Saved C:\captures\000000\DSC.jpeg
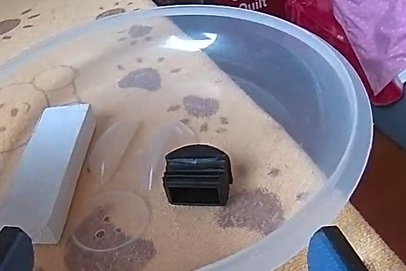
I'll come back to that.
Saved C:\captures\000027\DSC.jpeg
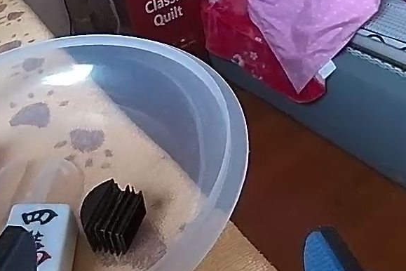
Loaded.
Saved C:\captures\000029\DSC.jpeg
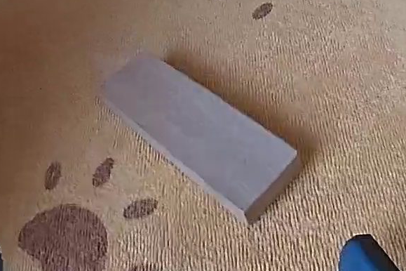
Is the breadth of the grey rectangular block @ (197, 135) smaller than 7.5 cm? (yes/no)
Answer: yes
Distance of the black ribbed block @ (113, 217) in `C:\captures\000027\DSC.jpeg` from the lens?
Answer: roughly 17.9 cm
